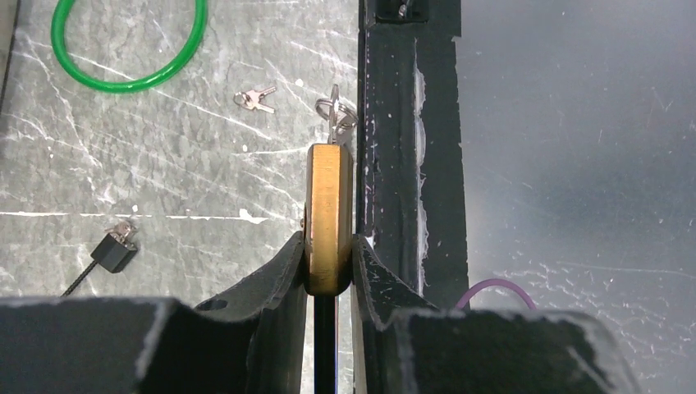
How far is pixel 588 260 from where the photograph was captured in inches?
16.03

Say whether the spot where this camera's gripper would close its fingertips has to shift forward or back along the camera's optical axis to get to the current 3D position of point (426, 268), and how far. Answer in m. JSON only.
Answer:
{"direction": "forward", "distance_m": 0.249}

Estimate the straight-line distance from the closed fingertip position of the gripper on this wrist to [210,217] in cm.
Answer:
29.8

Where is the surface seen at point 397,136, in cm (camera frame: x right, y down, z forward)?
(6.1, -7.6, 43.1)

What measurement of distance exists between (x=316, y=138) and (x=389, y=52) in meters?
0.147

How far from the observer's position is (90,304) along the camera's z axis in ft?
0.112

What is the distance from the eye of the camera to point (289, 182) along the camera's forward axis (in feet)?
1.369

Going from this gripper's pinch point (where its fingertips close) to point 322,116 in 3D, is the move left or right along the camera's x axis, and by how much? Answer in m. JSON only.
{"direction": "left", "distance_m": 0.024}

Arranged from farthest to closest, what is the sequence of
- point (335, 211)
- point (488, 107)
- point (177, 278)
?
point (488, 107), point (177, 278), point (335, 211)

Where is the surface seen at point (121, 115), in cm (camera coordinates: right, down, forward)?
(-27.5, -10.2, 42.7)

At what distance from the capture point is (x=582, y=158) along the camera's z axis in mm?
432

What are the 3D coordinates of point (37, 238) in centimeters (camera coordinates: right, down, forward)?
(-35.0, 4.4, 39.5)

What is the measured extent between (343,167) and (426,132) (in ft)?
1.128

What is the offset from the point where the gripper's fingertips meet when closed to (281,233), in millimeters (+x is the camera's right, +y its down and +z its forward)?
(-69, 22, 256)

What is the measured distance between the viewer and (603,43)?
18.29 inches

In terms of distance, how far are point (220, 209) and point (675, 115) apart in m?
0.580

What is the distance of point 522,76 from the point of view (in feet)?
1.478

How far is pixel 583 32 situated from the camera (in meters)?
0.467

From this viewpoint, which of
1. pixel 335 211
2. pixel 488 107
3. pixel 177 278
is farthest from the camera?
pixel 488 107

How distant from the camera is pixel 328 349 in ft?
0.342

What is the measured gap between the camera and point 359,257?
0.111 m

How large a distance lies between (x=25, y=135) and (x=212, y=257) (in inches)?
10.75

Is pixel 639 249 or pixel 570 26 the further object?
pixel 570 26

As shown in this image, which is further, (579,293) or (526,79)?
(526,79)

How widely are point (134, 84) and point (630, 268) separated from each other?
62.6cm

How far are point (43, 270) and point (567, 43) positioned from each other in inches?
27.32

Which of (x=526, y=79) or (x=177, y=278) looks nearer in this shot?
(x=177, y=278)
